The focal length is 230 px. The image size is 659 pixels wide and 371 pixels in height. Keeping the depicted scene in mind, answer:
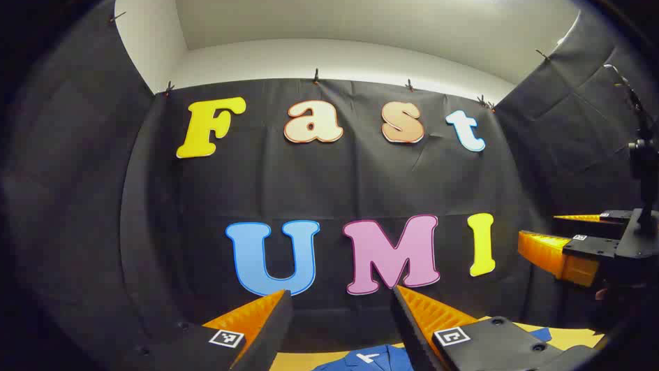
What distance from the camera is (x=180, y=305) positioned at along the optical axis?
0.565 m

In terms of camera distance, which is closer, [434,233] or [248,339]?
[248,339]

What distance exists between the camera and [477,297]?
25.96 inches

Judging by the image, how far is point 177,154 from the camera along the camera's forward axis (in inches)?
29.45

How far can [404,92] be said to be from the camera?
0.912 metres

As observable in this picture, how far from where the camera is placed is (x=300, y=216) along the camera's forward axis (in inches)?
28.43

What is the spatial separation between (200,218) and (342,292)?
0.573 metres

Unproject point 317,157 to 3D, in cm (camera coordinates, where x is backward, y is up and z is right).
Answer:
(-78.2, 11.2, -4.1)

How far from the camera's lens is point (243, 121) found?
811mm

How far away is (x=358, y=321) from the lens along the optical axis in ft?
2.106

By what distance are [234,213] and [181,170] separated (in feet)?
1.010

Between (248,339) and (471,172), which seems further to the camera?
(471,172)

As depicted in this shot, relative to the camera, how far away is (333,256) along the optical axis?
2.268ft

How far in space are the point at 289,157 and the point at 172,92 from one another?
2.662ft

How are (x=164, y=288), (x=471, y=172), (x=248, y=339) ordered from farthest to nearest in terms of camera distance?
(x=471, y=172) → (x=164, y=288) → (x=248, y=339)

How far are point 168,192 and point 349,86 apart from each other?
35.50 inches

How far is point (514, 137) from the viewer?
839 mm

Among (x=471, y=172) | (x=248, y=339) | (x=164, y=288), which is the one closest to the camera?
(x=248, y=339)

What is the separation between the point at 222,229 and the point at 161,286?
14.10 inches

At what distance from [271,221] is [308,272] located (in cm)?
22.2

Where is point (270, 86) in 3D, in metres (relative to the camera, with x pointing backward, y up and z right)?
(-0.881, 0.497, -0.265)

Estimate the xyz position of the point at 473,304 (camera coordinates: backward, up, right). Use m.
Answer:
(-0.653, -0.559, 0.592)

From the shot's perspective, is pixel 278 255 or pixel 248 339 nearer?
pixel 248 339
